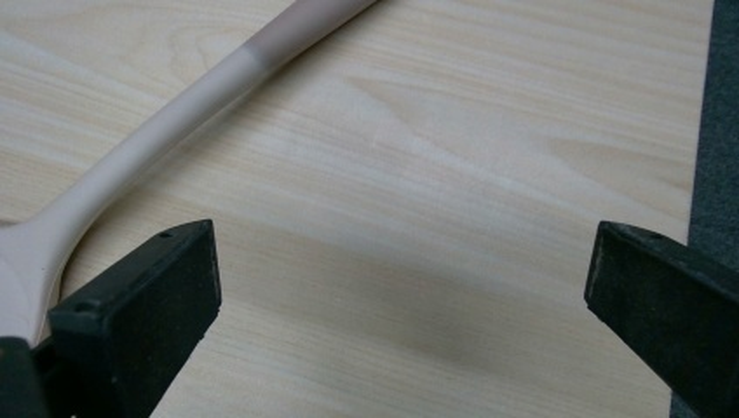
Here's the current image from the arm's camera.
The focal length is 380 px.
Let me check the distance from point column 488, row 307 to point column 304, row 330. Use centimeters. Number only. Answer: 6.8
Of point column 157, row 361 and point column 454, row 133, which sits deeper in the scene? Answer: point column 454, row 133
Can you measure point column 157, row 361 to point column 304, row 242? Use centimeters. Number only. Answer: 8.2
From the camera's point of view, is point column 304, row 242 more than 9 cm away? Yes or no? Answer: yes
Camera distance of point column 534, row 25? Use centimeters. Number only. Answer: 16.3
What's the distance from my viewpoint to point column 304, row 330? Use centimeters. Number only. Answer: 13.8
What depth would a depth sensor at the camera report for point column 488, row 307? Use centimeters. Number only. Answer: 13.8
